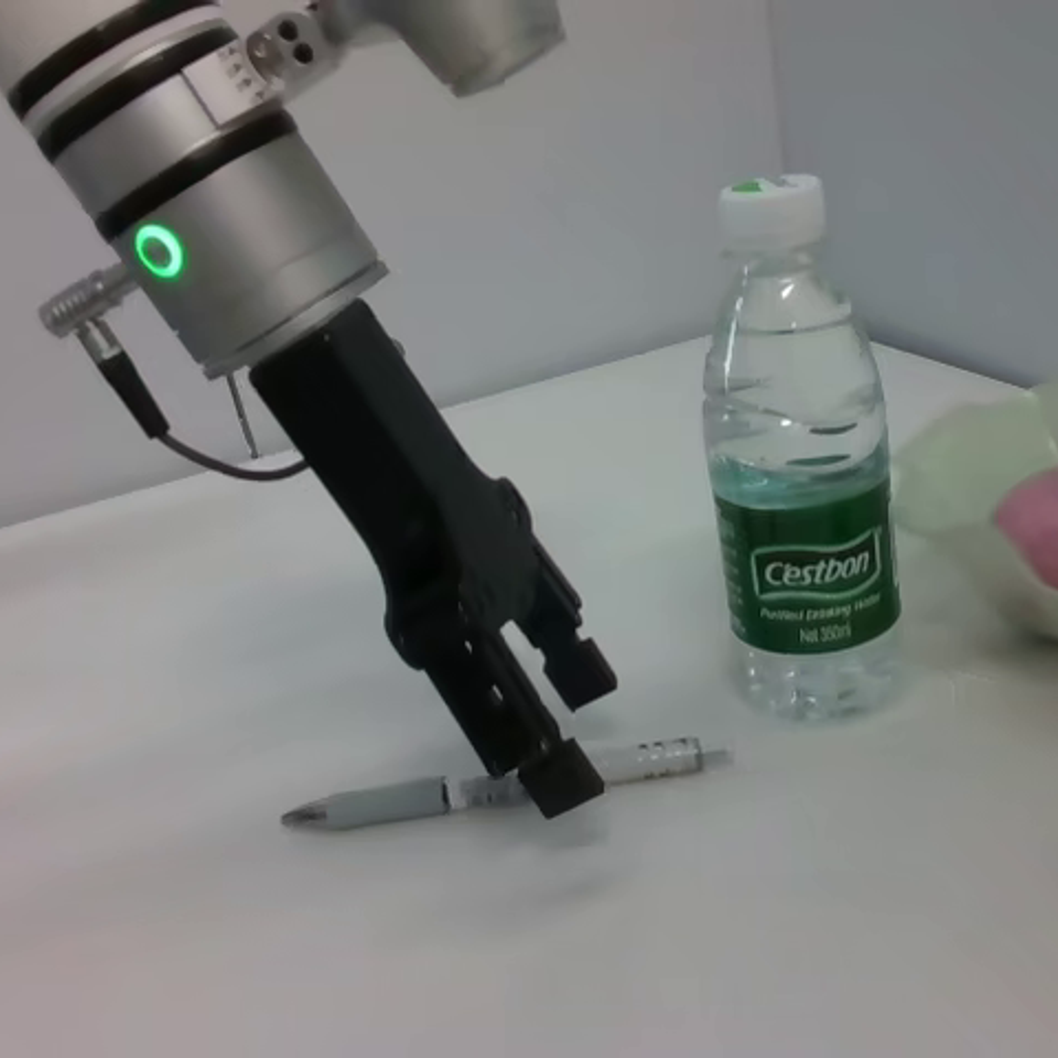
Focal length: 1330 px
<question>Estimate the bottle's real width, not how big it looks in the image. (Unit: millimetres)</question>
<answer>To fit around the bottle, the fingers should spread 57 millimeters.</answer>
<question>How long is the bottle, measured along its longest visible side, in millimetres?</question>
<answer>The actual length of the bottle is close to 178 millimeters.</answer>
<question>Can you estimate how far the bottle at 794,406 is from the pen at 422,799, in millimetres?</question>
<answer>A straight line from the pen at 422,799 to the bottle at 794,406 would be 175 millimeters long.</answer>
